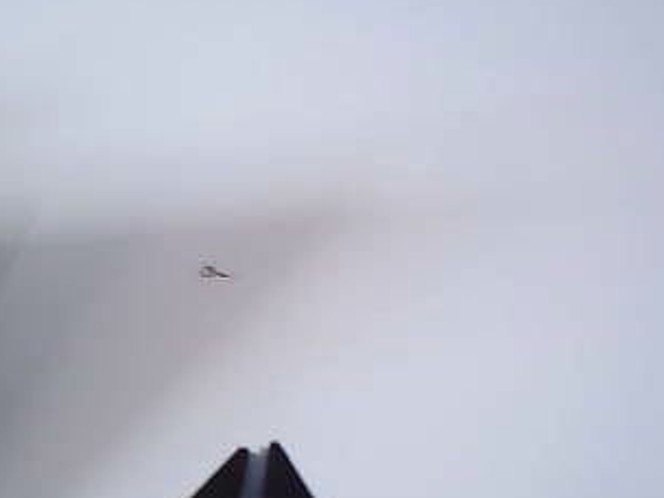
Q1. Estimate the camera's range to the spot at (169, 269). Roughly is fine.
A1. ~29 cm

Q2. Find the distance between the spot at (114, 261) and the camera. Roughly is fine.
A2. ~29 cm

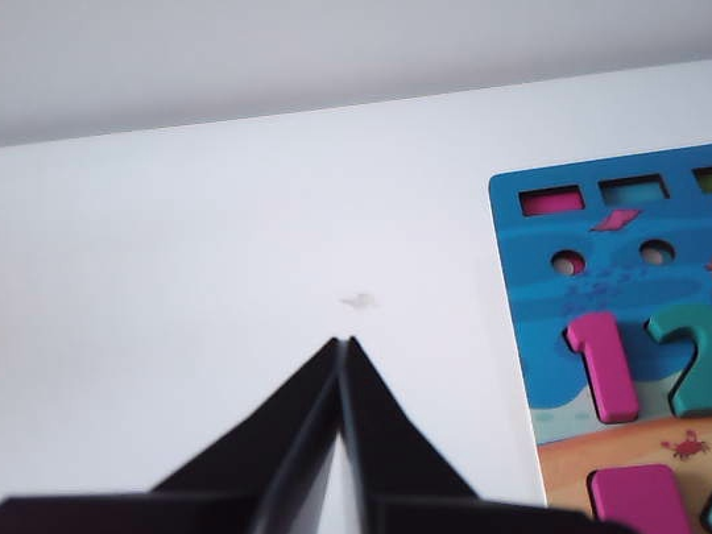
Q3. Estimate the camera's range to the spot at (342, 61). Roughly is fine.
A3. ~52 cm

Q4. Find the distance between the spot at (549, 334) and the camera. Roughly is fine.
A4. ~23 cm

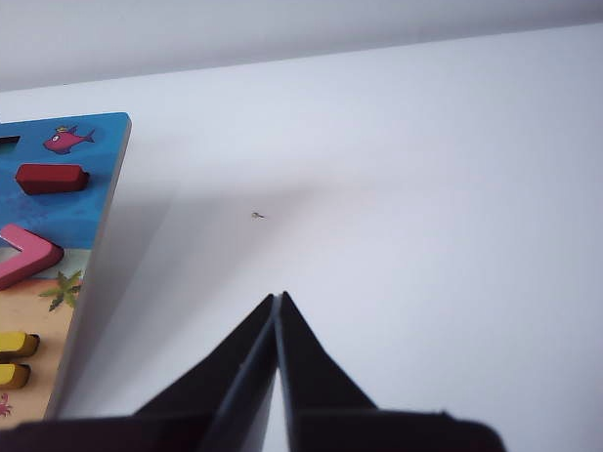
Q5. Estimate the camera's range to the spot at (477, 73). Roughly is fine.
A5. ~42 cm

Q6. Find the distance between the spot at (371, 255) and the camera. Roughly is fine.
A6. ~24 cm

